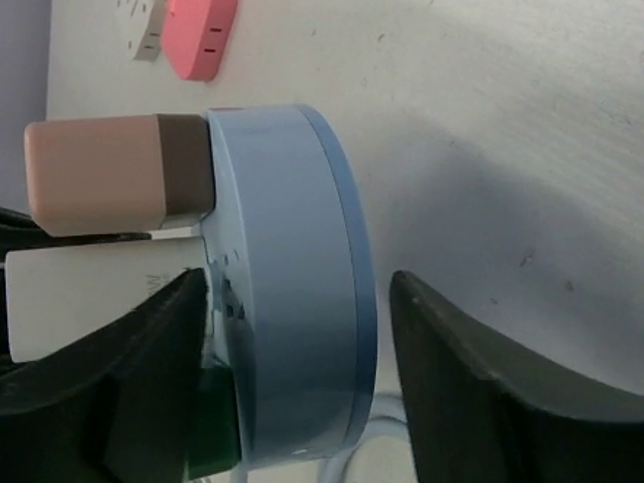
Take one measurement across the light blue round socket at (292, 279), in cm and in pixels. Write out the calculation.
Physical size ≈ 9.0 cm
Endpoints: (262, 108), (323, 456)
Size in the image = √((323 − 262)² + (456 − 108)²) = 353 px
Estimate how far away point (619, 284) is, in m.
0.154
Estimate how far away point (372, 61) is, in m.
0.226
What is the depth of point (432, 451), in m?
0.104
